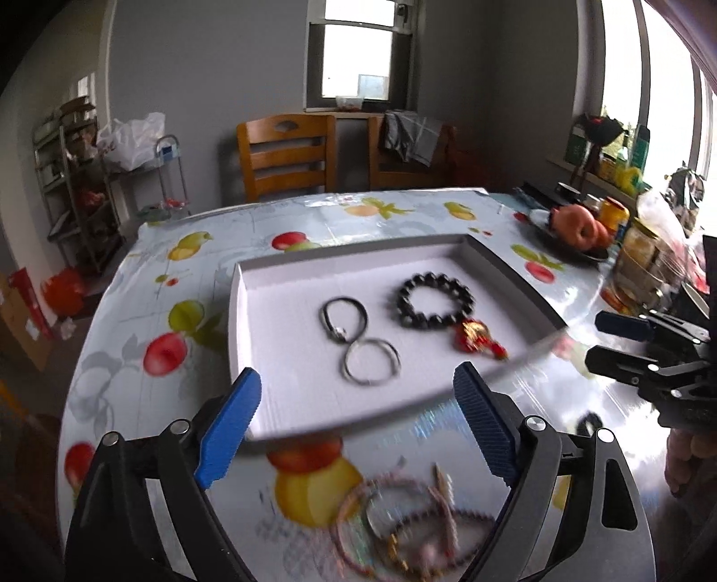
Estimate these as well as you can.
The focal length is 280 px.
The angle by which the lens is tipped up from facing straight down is 51°.
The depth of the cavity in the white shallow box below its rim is 0.032 metres.
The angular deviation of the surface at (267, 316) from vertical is 90°.
